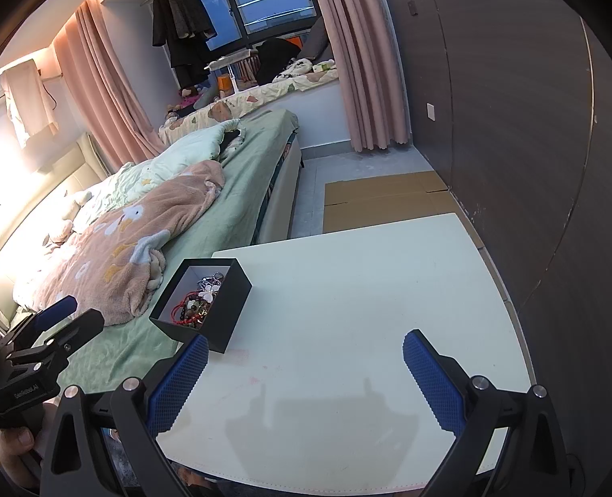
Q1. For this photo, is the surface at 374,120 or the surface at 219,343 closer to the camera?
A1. The surface at 219,343 sits closer.

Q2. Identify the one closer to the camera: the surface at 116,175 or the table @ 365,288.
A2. I'd say the table @ 365,288.

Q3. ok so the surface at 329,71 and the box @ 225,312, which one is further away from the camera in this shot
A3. The more distant is the surface at 329,71.

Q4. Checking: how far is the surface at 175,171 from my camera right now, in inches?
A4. Its depth is about 32.9 inches.

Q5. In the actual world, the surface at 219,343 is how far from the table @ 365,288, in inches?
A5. 8.0 inches

